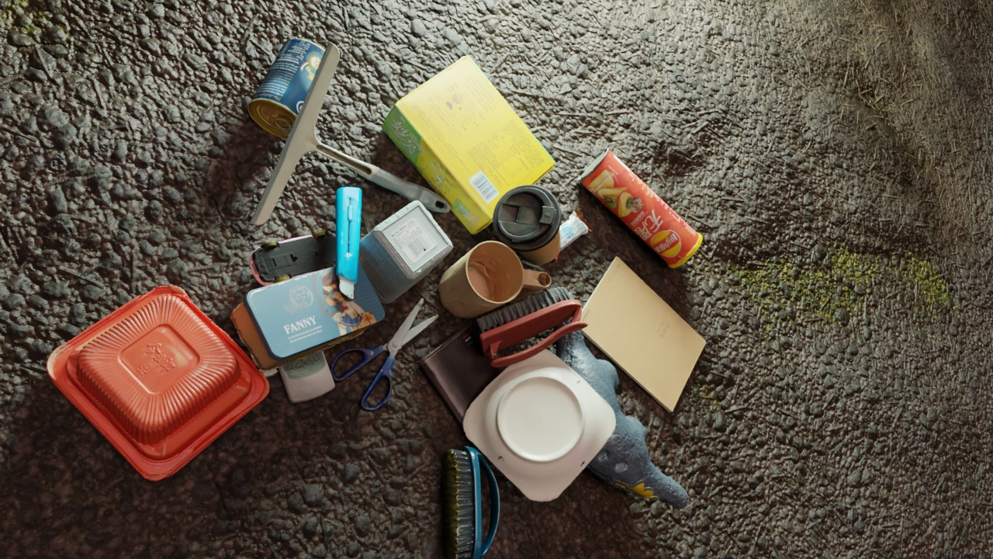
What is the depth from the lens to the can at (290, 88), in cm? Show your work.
Edge pixels: (307, 39), (264, 129)
Real size parallel to the image plane ≈ 13.1 cm
Size in pixels = sqrt((307 - 264)^2 + (129 - 39)^2) = 100 px
Focal length ≈ 710 px
Distance from the camera = focal length * real size / size in pixels = 710 * 13.1 / 100 = 93.0 cm
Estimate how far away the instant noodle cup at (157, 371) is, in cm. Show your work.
Edge pixels: (103, 318), (208, 445)
Real size parallel to the image plane ≈ 17.7 cm
Size in pixels = sqrt((208 - 103)^2 + (445 - 318)^2) = 165 px
Distance from the camera = focal length * real size / size in pixels = 710 * 17.7 / 165 = 76.2 cm
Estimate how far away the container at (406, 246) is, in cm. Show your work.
Edge pixels: (367, 278), (439, 225)
Real size parallel to the image plane ≈ 11.4 cm
Size in pixels = sqrt((439 - 367)^2 + (278 - 225)^2) = 89 px
Distance from the camera = focal length * real size / size in pixels = 710 * 11.4 / 89 = 90.9 cm
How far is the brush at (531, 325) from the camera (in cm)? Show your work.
Edge pixels: (481, 346), (581, 306)
Real size parallel to the image plane ≈ 14.5 cm
Size in pixels = sqrt((581 - 481)^2 + (346 - 306)^2) = 108 px
Distance from the camera = focal length * real size / size in pixels = 710 * 14.5 / 108 = 95.3 cm
